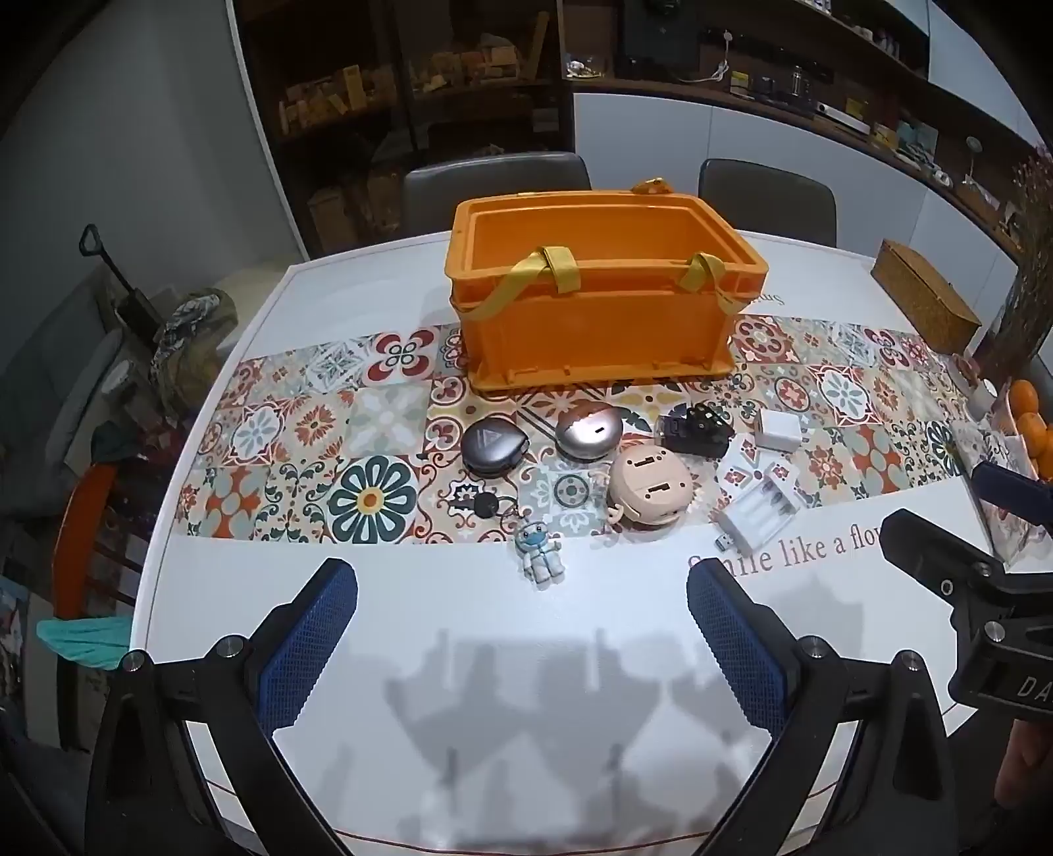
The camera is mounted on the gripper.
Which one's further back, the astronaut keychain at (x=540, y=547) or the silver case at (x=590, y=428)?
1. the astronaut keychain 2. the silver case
2
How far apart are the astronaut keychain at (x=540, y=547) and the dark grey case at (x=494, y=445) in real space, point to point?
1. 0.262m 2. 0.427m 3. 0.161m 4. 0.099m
4
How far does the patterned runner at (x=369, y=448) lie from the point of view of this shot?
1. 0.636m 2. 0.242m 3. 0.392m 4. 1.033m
3
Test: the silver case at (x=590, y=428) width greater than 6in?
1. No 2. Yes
1
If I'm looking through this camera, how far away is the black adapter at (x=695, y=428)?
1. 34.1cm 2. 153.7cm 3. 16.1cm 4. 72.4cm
1
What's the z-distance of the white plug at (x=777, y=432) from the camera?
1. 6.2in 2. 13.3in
2
